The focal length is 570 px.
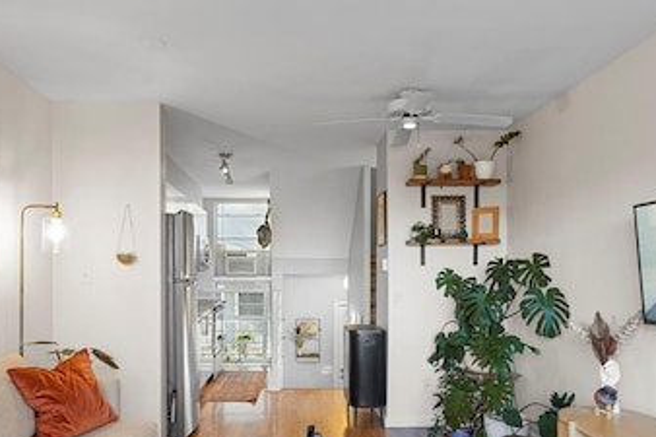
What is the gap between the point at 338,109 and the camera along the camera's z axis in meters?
4.55

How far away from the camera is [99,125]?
4274mm

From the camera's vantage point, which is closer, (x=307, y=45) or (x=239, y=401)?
(x=307, y=45)

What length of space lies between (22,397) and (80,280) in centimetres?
140

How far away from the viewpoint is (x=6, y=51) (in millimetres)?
3325

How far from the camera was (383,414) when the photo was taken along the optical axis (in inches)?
208

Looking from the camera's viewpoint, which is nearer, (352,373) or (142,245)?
(142,245)

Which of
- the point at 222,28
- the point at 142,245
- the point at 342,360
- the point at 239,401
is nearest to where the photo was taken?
the point at 222,28

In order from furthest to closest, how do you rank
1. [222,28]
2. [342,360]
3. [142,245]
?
1. [342,360]
2. [142,245]
3. [222,28]

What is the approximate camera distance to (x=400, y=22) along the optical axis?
305cm

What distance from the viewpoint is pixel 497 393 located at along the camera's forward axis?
4.12 m

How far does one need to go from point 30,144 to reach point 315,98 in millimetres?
2013

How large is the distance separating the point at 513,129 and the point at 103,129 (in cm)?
336

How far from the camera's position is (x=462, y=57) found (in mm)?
3556

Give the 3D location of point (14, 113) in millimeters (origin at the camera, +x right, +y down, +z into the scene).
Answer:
(-2034, -667, 3678)

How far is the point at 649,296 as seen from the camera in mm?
3065

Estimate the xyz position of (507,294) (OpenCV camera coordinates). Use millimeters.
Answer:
(1408, 614, 4530)

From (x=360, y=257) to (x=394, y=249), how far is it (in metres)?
2.23

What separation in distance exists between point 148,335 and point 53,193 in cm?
127

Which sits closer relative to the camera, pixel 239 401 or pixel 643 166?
pixel 643 166

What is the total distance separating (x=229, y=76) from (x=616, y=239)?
2.61 metres

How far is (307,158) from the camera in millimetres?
6307

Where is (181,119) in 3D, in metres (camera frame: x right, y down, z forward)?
(-1.23, -0.81, 4.81)
